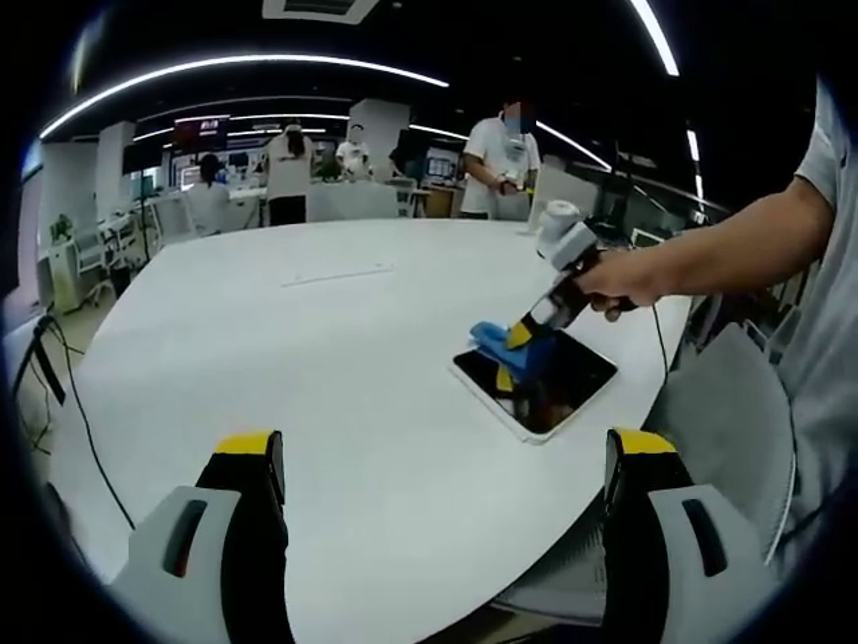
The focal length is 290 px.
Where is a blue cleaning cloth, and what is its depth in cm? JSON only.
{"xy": [526, 361], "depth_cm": 34.9}
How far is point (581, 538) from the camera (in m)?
0.175
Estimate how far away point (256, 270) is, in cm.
61.1
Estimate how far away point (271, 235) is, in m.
0.933
